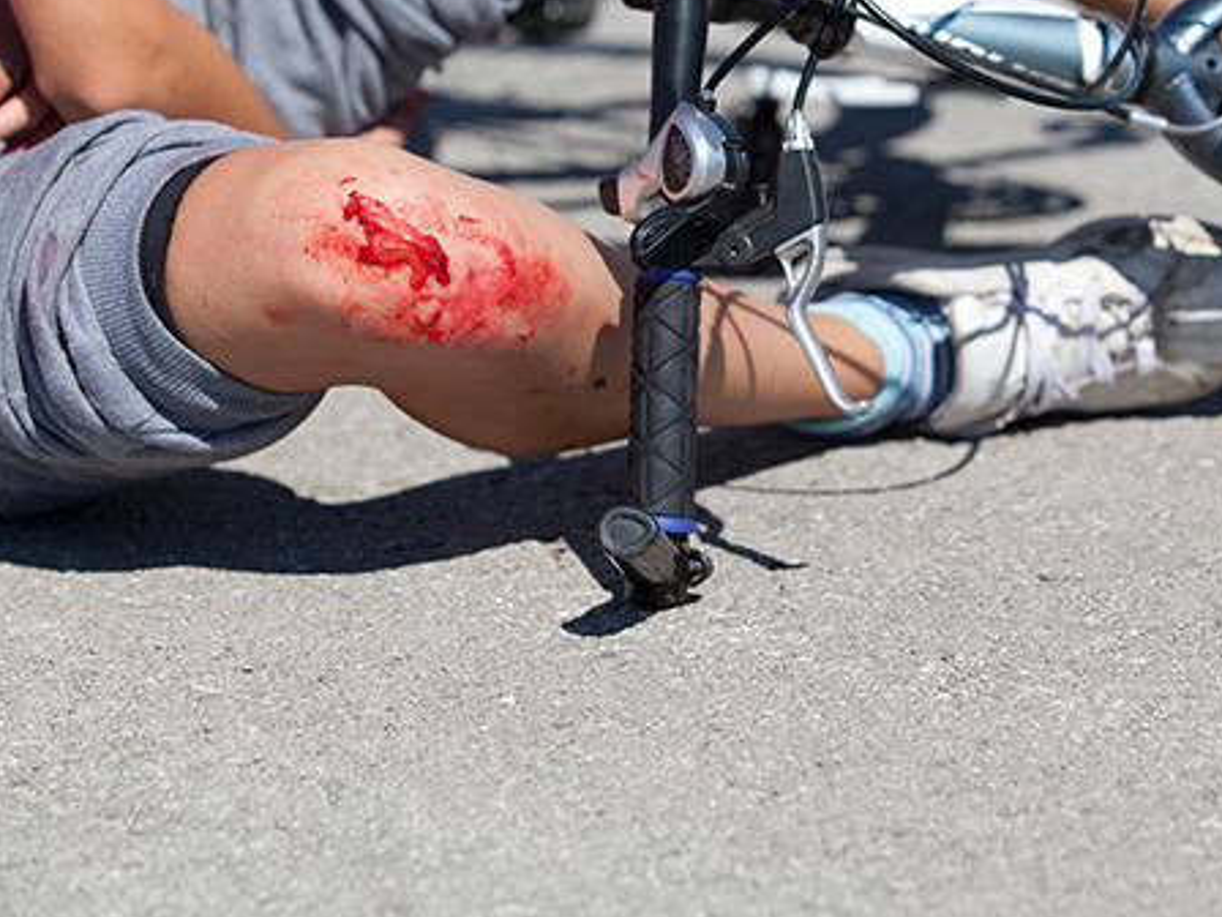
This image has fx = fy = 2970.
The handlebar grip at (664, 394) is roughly 0.03 m across.
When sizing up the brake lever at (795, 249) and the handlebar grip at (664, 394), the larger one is the brake lever.
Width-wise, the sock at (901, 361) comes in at 0.08 m.
